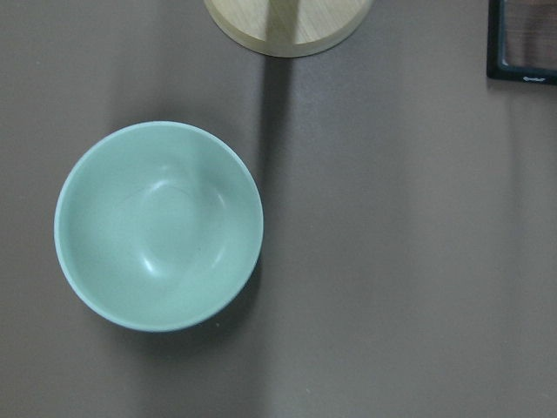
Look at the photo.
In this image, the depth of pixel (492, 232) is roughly 314 millimeters.
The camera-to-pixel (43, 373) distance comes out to 301 millimeters.
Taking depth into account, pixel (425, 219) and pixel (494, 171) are 69 millimeters apart.
